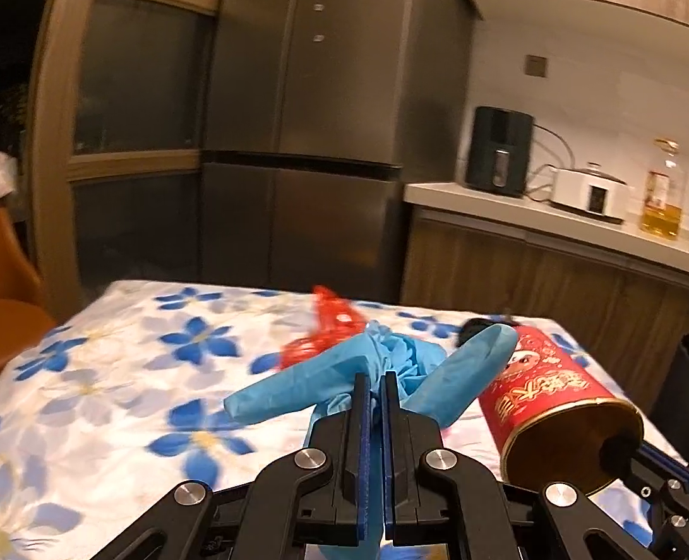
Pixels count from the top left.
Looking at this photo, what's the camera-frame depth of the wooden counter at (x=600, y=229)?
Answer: 79 cm
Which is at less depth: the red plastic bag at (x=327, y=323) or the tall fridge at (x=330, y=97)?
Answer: the red plastic bag
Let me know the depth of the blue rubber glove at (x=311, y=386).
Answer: 12 cm
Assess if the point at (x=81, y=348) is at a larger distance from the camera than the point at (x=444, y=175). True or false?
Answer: false
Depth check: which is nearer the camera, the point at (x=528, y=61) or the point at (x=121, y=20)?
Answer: the point at (x=121, y=20)
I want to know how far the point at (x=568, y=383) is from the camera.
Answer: 13 cm
